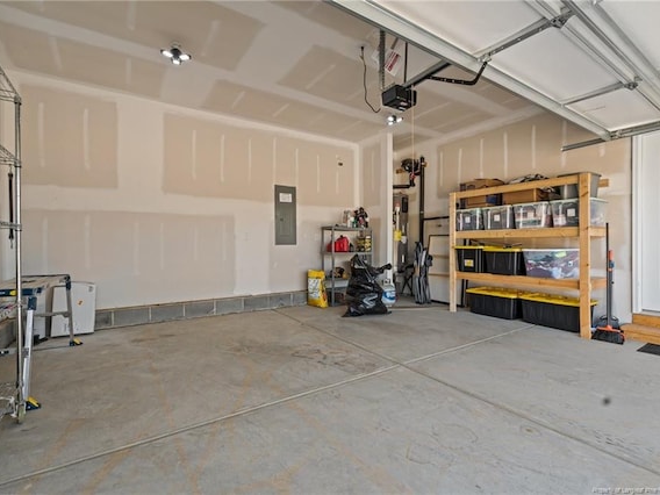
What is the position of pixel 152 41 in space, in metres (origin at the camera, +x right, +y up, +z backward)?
(-1.65, 1.93, -3.20)

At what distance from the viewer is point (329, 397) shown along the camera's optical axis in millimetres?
2281

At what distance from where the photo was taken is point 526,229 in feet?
13.4

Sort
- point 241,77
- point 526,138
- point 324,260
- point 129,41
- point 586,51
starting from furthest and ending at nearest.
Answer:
point 324,260 → point 526,138 → point 241,77 → point 129,41 → point 586,51

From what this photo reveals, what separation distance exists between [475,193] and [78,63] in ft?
16.4

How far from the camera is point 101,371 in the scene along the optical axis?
2.86m

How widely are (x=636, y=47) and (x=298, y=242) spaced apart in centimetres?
470

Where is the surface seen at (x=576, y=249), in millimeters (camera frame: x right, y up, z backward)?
(3040, -23, -3950)

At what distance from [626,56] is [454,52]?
4.15ft

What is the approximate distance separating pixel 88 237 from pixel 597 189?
632 cm

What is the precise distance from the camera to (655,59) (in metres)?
2.42

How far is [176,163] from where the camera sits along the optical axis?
4.80 metres

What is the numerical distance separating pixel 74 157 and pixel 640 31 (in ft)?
18.3

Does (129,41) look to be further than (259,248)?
No

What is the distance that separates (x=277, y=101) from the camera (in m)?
4.55

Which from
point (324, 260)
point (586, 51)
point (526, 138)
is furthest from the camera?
point (324, 260)

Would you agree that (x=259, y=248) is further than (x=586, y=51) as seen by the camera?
Yes

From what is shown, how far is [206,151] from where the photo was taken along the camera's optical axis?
501cm

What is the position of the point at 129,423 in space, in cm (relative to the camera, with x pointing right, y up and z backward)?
(-118, -104, -202)

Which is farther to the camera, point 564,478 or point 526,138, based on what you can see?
point 526,138

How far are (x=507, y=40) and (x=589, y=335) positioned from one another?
3.16 metres

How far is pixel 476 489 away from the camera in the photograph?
141cm

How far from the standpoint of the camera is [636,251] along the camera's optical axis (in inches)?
146
